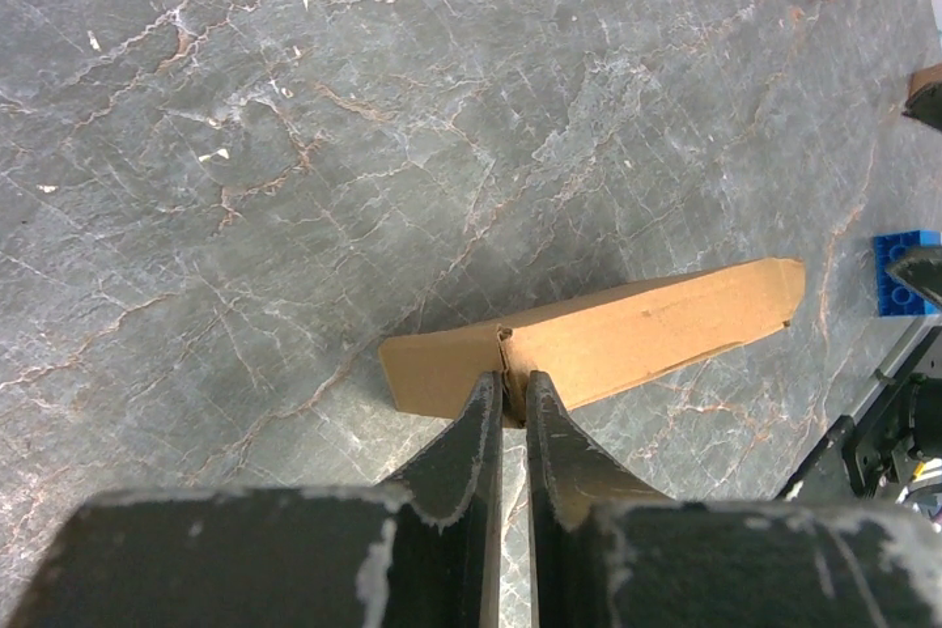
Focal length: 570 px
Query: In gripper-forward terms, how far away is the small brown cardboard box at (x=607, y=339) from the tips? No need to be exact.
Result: 2 cm
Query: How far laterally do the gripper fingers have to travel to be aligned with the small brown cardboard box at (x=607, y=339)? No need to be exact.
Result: Right: 3 cm
